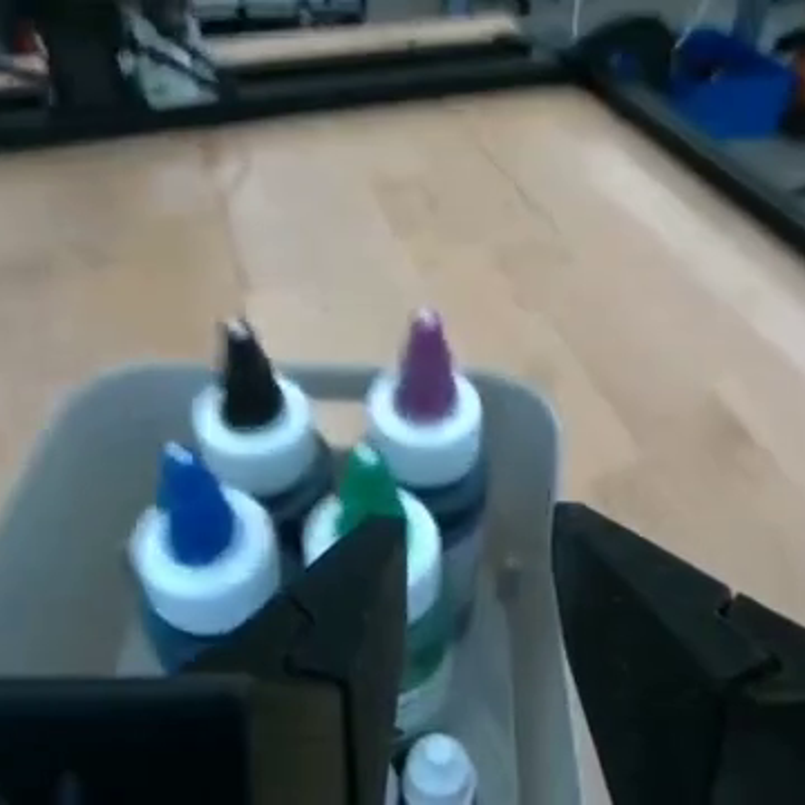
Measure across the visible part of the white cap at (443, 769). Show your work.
Real span ~ 1.9 cm
Endpoints: (403, 769), (475, 769)
Apparent span = 475 - 403 = 72 px
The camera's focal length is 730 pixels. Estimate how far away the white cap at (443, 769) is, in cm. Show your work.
Distance from the camera = focal length * real span / apparent span = 730 * 1.9 / 72 = 19.3 cm
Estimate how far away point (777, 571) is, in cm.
25.8
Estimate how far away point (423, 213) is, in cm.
43.3
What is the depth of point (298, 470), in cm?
17.3
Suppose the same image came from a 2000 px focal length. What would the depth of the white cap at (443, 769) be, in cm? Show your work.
Distance from the camera = focal length * real span / apparent span = 2000 * 1.9 / 72 = 52.8 cm
